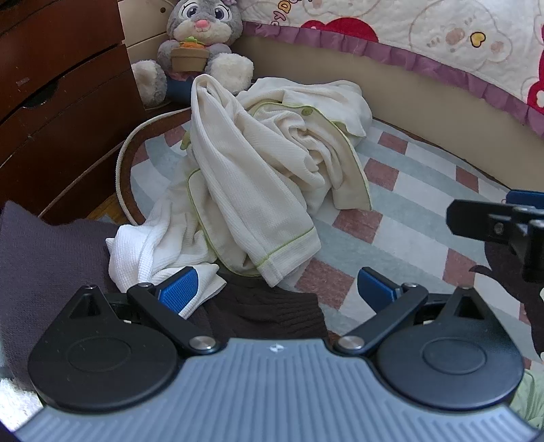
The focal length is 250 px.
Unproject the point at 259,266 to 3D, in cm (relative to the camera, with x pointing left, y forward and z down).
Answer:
(1.9, 30.5, 6.2)

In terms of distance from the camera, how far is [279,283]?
0.333 metres

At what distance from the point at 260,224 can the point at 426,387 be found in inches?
10.57

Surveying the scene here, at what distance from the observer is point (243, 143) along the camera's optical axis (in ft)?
0.965

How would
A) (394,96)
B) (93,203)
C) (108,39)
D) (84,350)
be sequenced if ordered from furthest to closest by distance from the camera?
1. (394,96)
2. (93,203)
3. (108,39)
4. (84,350)

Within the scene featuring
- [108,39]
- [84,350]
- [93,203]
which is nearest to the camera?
[84,350]

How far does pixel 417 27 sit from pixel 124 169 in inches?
25.40

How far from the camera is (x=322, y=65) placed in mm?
563

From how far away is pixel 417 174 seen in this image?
1.524ft

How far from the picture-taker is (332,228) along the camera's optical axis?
389 mm

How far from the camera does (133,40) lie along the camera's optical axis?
475 millimetres

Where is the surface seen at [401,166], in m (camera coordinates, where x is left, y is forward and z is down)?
(-0.262, 0.477, -0.101)

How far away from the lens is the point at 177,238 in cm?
30.9

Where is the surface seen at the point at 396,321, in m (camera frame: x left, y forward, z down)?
(-0.037, 0.066, 0.032)

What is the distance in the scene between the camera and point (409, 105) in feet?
1.660

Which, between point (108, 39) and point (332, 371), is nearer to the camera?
point (332, 371)

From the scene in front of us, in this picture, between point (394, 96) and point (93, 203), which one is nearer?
point (93, 203)

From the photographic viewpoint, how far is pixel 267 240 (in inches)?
12.07

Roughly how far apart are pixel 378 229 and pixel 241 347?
370 millimetres

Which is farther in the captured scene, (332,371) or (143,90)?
(143,90)

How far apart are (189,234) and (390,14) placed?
1.900 feet

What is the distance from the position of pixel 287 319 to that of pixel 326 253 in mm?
121

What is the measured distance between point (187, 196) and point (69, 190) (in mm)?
237
